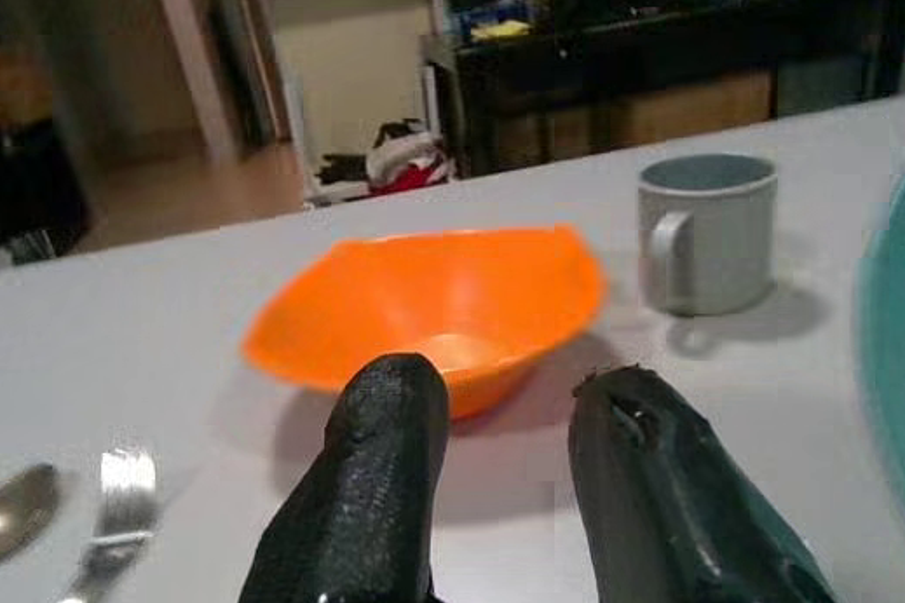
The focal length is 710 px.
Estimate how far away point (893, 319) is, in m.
0.169
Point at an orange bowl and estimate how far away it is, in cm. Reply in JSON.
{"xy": [429, 304], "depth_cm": 42.1}
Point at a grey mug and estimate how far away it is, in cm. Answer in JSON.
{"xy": [705, 232], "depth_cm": 38.1}
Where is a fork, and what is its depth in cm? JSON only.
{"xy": [89, 572], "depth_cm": 29.5}
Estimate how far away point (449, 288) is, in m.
0.423
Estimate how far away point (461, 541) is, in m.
0.275
